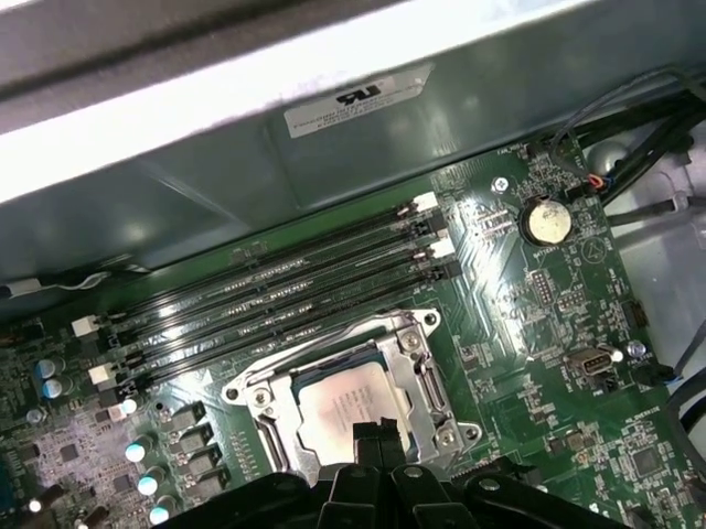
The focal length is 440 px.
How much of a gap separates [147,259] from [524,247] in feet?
0.55

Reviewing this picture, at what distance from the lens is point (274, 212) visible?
165 millimetres

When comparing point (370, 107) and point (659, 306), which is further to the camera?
point (659, 306)

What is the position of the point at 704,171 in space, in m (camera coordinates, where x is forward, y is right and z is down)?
(0.218, 0.178, -0.049)

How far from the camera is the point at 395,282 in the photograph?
0.20 metres

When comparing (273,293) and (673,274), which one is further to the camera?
(673,274)

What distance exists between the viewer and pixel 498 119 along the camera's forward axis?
0.15m

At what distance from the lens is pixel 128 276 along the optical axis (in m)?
0.19

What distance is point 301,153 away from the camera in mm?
109

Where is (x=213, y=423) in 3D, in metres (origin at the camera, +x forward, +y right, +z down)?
(0.193, -0.061, 0.068)

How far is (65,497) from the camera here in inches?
7.42

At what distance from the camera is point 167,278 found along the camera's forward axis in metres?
0.19

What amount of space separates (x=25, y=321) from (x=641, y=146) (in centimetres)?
29.9

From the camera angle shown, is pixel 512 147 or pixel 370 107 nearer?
pixel 370 107

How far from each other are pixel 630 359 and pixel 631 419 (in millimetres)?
28

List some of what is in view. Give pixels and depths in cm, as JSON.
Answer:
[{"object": "cpu", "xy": [341, 401], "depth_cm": 18.8}]

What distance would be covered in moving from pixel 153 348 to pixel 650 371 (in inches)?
8.77

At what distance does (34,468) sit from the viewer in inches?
7.40
